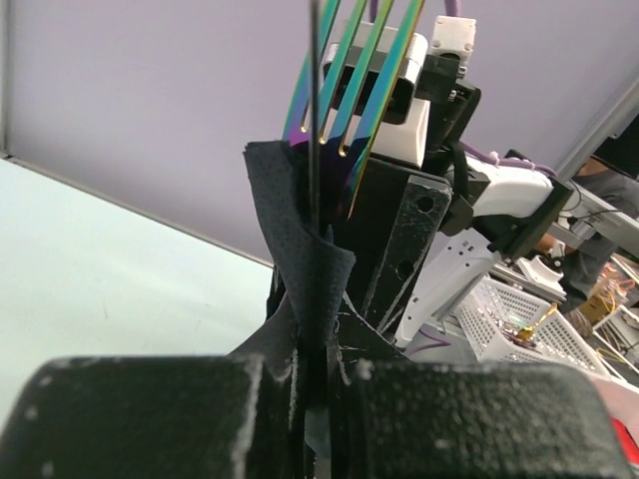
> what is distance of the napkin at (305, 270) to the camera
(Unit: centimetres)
It's 9.1 centimetres away.
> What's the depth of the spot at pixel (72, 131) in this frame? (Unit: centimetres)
Around 76.3 centimetres.
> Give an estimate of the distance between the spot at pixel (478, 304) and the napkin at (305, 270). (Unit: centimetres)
Close to 92.3 centimetres.
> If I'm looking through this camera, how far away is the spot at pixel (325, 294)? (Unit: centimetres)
The camera is 9.2 centimetres from the spot at pixel (325, 294).
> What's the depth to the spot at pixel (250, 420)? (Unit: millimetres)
The depth is 36 millimetres.
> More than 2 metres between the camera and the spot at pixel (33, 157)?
nope
